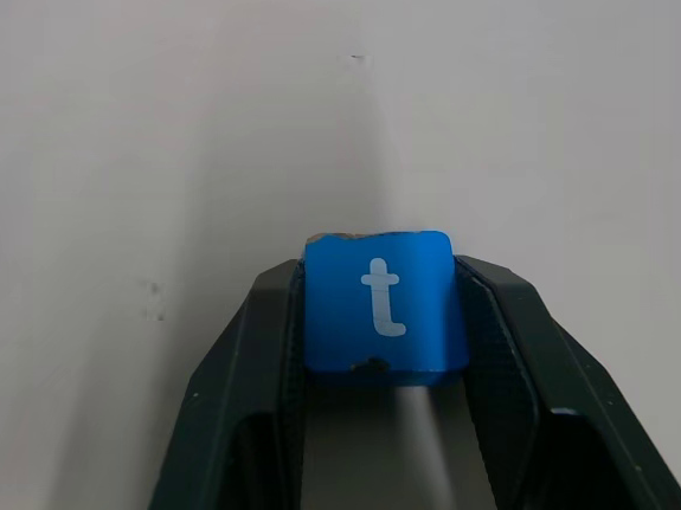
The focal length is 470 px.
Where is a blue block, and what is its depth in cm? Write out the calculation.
Pixel: (381, 302)
Edge pixels: (386, 233), (386, 383)
Apparent span = 383 - 233 = 150 px
Physical span: about 2.9 cm
Depth = focal length * physical span / apparent span = 470 * 2.9 / 150 = 9.1 cm
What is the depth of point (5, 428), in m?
0.089
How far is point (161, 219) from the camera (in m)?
0.116
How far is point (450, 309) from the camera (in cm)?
8.7
